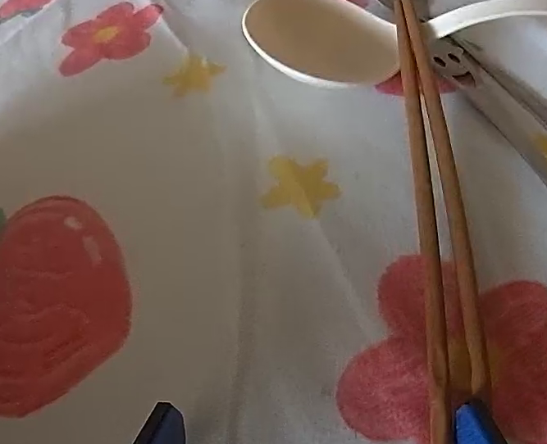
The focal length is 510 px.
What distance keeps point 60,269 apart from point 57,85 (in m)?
0.099

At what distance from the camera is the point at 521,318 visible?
0.417 feet

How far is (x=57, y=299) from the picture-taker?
150mm

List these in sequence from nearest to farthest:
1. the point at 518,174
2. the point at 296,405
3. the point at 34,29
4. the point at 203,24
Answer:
the point at 296,405, the point at 518,174, the point at 203,24, the point at 34,29

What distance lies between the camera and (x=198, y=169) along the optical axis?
0.170 metres

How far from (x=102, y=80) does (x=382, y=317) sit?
155 millimetres

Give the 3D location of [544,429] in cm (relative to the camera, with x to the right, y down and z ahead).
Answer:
(7.0, 5.3, 10.9)

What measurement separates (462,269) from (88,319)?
11.0 cm

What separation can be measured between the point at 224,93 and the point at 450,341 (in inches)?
4.80

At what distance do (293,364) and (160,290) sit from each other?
1.81 inches

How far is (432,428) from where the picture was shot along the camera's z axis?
11.3 centimetres

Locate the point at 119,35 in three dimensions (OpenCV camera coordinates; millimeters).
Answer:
(-75, -91, 224)

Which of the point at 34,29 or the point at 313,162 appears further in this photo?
the point at 34,29

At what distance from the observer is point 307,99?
7.16 inches

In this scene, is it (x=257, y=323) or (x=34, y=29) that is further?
(x=34, y=29)

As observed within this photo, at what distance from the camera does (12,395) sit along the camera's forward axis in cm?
13.4

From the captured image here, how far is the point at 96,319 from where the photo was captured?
14.4cm

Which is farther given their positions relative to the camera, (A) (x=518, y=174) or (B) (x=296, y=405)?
(A) (x=518, y=174)

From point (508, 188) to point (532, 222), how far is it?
1.4 cm

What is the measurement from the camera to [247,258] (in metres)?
0.148

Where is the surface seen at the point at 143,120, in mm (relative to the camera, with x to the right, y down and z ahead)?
(-50, -40, 188)

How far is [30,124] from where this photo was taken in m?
0.199

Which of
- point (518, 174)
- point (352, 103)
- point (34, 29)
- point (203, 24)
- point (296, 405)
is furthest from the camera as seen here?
point (34, 29)
